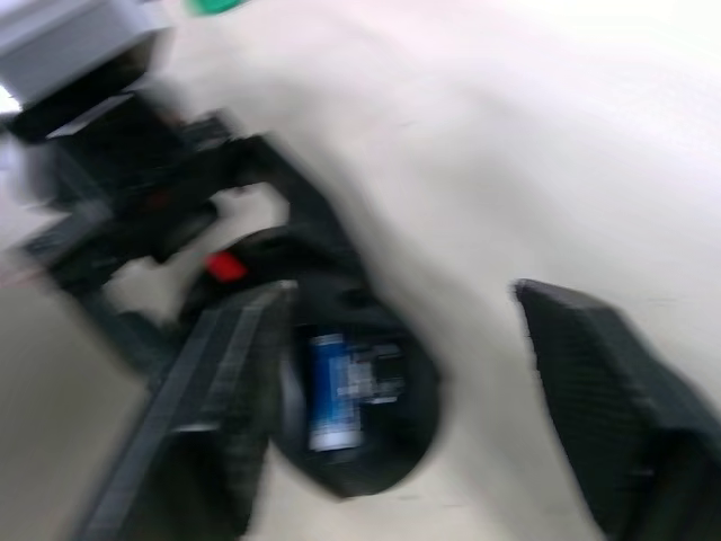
In camera coordinates, the point at (282, 329) has a depth of 10.2 centimeters.
Subtracting the depth of the point at (180, 178) from that of the point at (185, 248) gives 2.6 centimeters.
The actual distance between the point at (228, 514) and the point at (347, 231) is close to 10.4 centimeters.
Looking through the camera, the point at (337, 222) is about 15.7 centimeters away.
The point at (180, 178) lies at a distance from the point at (282, 329) of about 7.5 centimeters.
Looking through the camera, the point at (322, 357) is about 13.1 centimeters away.
Seen from the camera, the point at (228, 514) lies at a depth of 6.6 centimeters.
